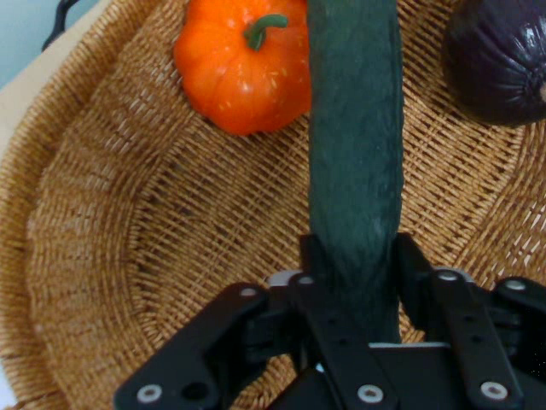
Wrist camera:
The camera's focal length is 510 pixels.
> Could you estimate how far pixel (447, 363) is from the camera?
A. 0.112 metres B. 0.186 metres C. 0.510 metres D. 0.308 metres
A
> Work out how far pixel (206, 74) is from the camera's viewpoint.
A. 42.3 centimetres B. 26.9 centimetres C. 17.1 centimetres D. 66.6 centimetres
B
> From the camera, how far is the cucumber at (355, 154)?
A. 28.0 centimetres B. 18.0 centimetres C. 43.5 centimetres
B
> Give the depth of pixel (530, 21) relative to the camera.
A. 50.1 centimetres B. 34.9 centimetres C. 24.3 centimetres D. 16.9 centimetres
C
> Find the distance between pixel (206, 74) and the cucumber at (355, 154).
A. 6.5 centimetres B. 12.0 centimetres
B
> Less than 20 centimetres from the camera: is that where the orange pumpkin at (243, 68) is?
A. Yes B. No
B
